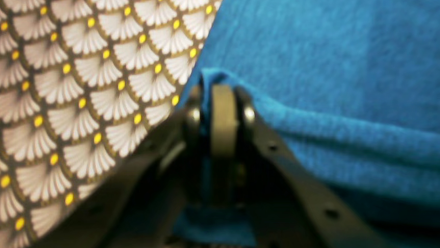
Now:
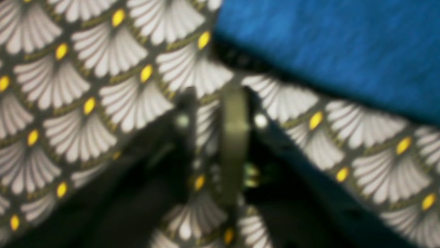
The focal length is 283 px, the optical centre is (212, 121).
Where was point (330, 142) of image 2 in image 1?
out of view
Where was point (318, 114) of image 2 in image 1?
out of view
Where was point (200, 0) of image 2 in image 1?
hidden
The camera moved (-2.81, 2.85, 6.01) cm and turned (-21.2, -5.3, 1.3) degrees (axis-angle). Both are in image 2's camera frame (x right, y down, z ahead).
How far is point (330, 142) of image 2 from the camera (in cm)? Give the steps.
In image 1: out of view, so can't triangulate
Depth by eye ≈ 12.5 cm
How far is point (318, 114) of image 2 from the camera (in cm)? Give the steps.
In image 1: out of view, so can't triangulate
Depth by eye ≈ 12.5 cm
